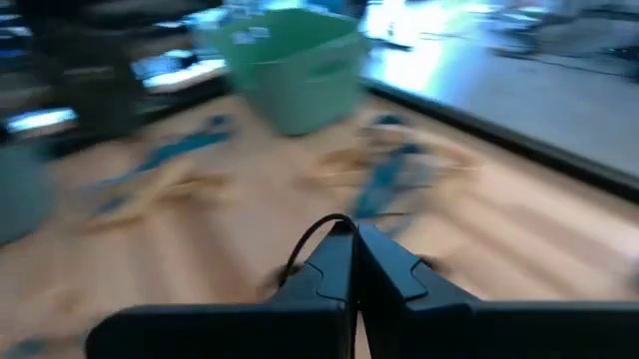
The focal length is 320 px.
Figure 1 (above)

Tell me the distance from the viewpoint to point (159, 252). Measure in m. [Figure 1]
0.333 metres
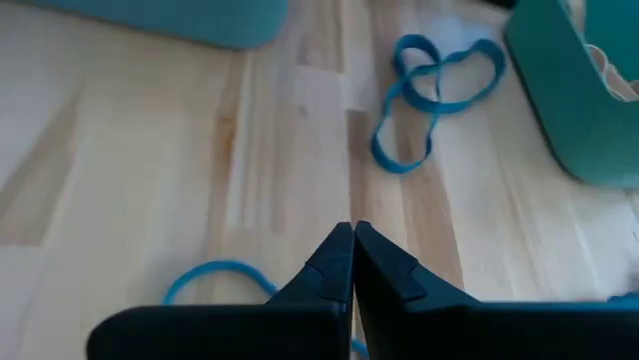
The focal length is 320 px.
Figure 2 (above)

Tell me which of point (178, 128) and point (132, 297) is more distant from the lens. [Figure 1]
Point (178, 128)
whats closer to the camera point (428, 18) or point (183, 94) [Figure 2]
Point (183, 94)
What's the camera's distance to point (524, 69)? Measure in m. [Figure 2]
0.365 metres
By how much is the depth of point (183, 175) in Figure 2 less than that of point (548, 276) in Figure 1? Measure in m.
0.048 metres
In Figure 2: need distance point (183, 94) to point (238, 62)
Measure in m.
0.056 metres
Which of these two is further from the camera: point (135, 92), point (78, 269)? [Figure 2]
Point (135, 92)
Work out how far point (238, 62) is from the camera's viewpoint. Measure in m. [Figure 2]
0.268 metres
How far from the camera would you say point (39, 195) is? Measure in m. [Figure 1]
0.396 metres
